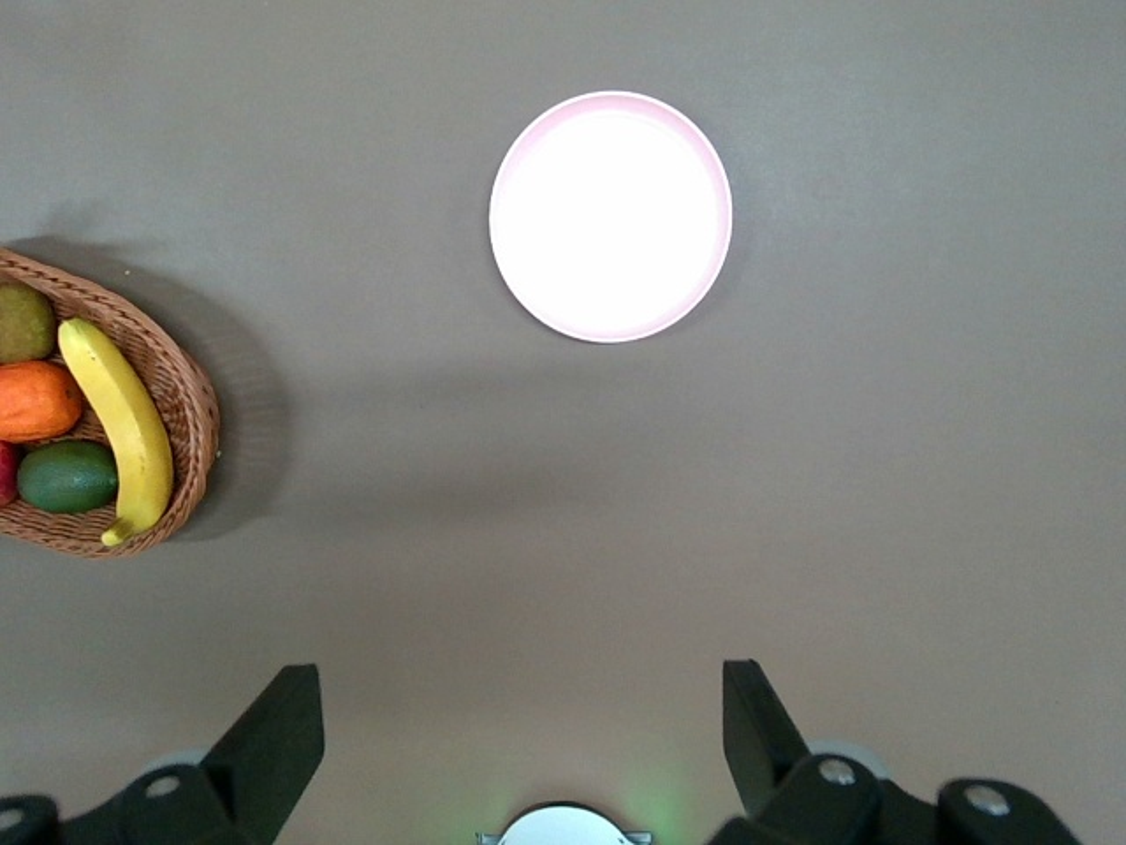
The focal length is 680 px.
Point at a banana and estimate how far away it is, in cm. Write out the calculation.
Position in the image: (120, 426)
Opposite edges: (101, 331), (144, 533)
Apparent size = √((144 - 101)² + (533 - 331)²) = 207 px
Real size ≈ 17.5 cm
Depth = focal length · real size / apparent size = 680 · 17.5 / 207 = 57.5 cm
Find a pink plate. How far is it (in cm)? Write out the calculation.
Position in the image: (607, 213)
Opposite edges: (599, 91), (622, 342)
Apparent size = √((622 - 599)² + (342 - 91)²) = 252 px
Real size ≈ 19.9 cm
Depth = focal length · real size / apparent size = 680 · 19.9 / 252 = 53.7 cm
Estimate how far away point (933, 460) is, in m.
0.606
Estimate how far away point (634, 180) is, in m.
0.557
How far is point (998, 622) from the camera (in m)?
0.639
